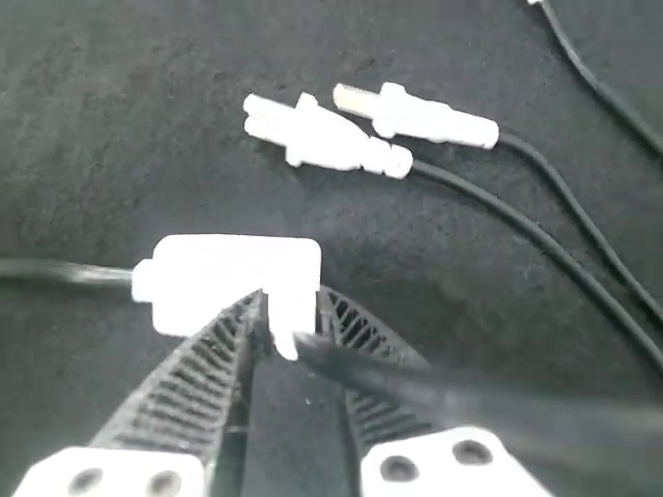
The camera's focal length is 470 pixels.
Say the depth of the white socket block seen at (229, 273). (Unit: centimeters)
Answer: 13.4cm
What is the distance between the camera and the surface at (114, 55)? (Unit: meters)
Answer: 0.160m
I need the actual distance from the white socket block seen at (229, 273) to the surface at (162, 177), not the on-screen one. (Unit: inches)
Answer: 1.9in
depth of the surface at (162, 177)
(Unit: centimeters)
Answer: 15.8cm
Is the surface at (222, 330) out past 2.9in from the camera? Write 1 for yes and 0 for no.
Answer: 1
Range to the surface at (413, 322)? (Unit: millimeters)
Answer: 153mm
